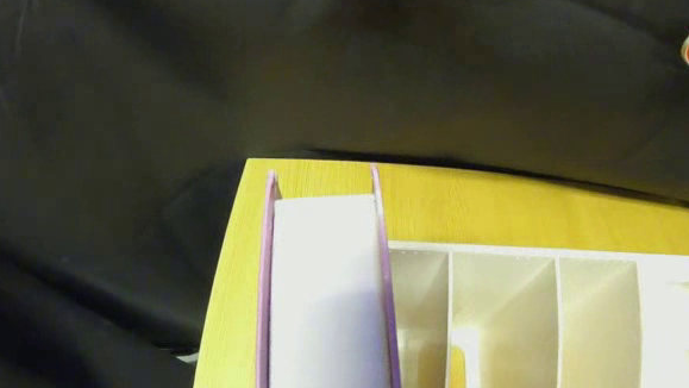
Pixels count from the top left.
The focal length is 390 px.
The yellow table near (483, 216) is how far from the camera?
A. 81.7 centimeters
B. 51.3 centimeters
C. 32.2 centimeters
B
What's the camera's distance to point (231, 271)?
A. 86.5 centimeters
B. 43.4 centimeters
B
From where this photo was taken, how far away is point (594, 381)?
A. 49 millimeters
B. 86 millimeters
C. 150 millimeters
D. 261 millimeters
D
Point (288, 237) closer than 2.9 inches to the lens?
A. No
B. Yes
A
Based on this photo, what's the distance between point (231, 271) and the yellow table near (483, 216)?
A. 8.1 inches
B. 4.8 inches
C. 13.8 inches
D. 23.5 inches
C
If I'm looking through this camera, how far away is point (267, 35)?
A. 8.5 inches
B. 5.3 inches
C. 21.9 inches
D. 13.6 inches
D
